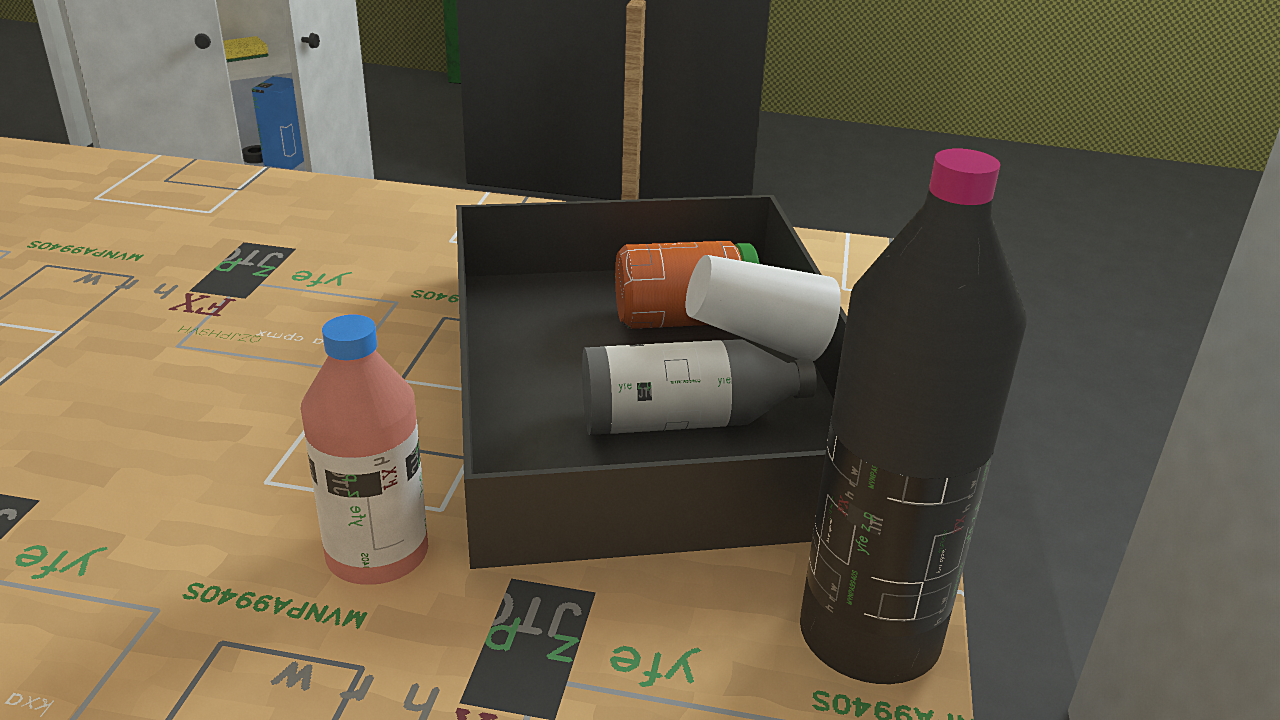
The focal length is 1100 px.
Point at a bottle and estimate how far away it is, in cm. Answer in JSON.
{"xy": [913, 431], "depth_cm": 55.2}
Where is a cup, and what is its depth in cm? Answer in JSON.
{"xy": [766, 304], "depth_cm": 82.8}
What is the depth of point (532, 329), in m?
0.97
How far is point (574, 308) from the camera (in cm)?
100.2
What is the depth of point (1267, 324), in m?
1.00
